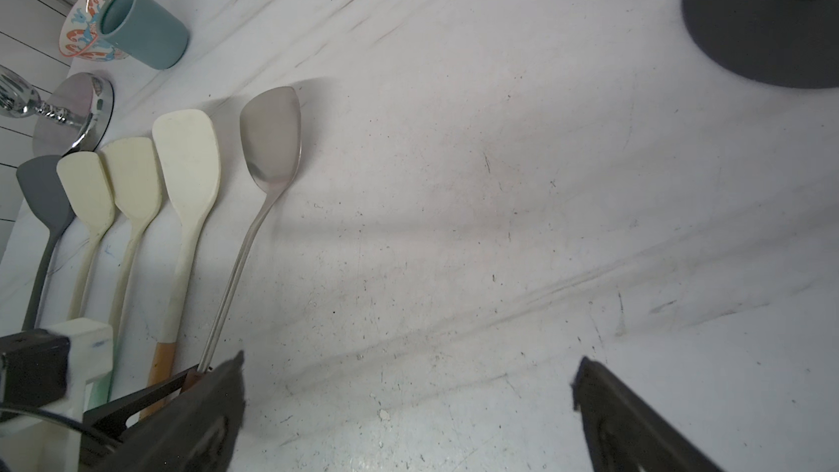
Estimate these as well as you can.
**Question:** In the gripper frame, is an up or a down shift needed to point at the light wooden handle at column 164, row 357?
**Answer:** down

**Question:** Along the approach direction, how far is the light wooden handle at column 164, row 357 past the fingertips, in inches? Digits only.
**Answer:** 6.3

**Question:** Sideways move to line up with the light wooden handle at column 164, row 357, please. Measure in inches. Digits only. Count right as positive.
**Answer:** -9.6

